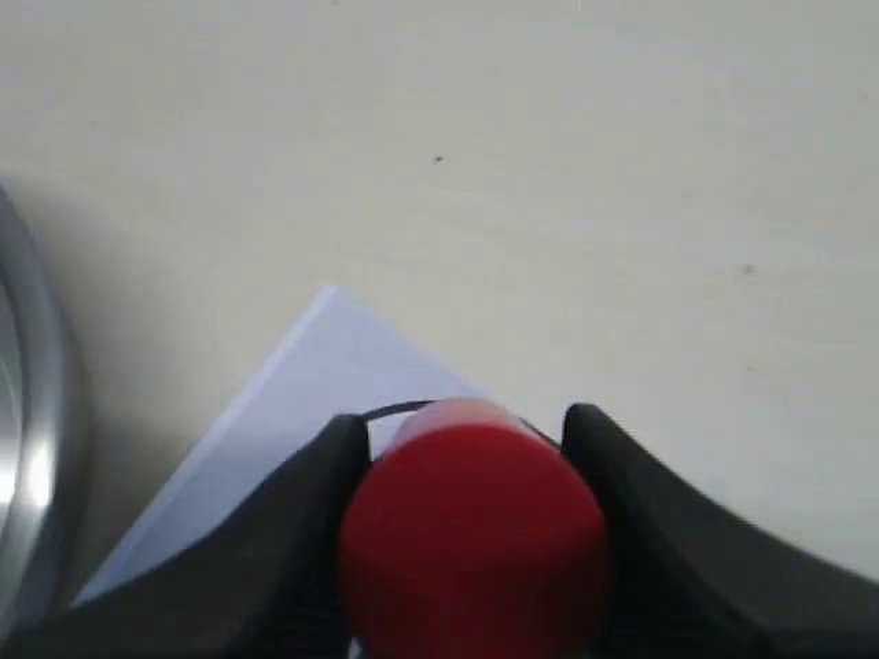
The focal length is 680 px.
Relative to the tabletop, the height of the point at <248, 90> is 0.0 in.
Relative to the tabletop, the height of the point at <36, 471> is 1.7 in.
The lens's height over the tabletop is 7.0 in.
